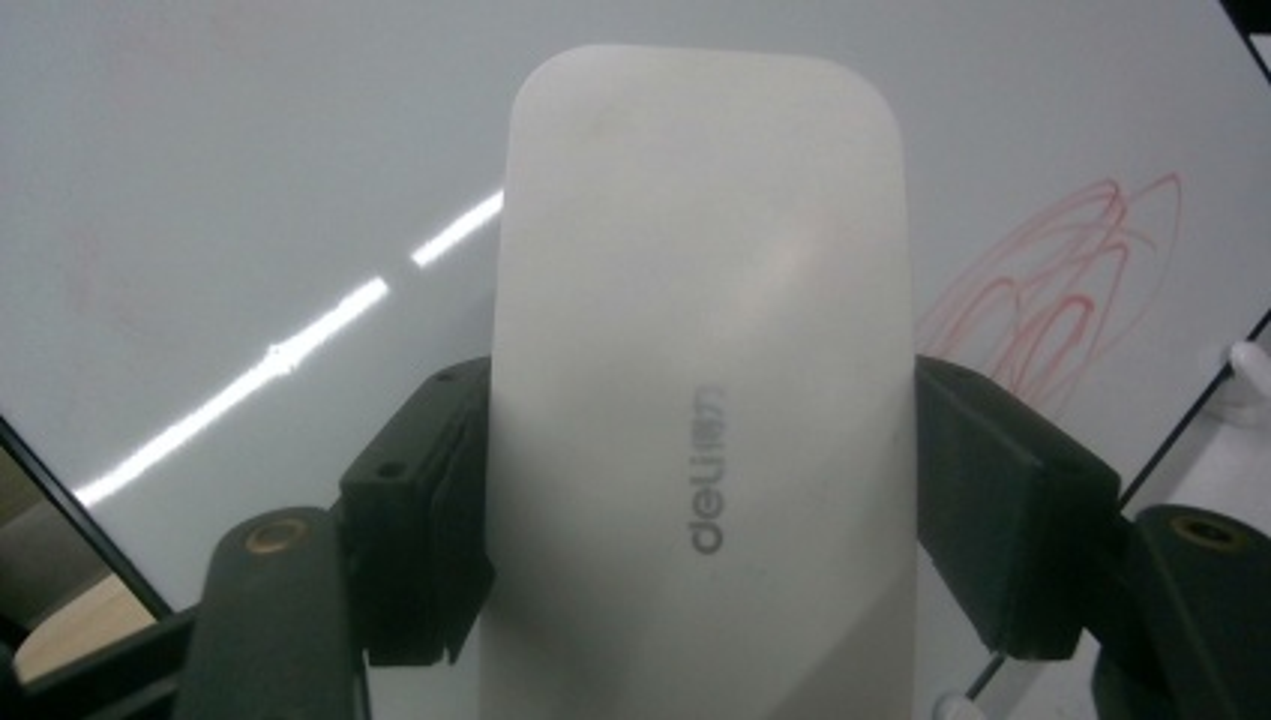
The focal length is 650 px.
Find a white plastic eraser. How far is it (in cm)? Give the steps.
Pixel: (699, 517)
Edges: (493, 383), (909, 383)
Size in pixels = 909 - 493 = 416 px
Physical size ≈ 5.9 cm
Distance from the camera = focal length * physical size / size in pixels = 650 * 5.9 / 416 = 9.2 cm
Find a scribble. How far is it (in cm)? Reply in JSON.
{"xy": [1047, 301], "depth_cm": 21.2}
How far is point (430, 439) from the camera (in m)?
0.076
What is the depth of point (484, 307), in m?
0.157
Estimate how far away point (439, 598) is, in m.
0.072
